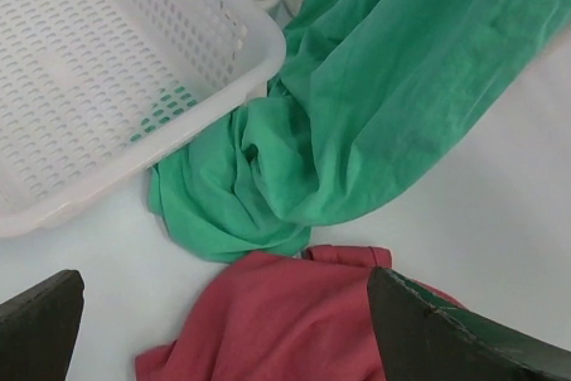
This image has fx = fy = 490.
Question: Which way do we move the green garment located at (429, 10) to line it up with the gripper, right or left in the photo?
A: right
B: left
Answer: B: left

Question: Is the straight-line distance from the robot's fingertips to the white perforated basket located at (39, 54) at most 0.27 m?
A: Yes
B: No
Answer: B: No

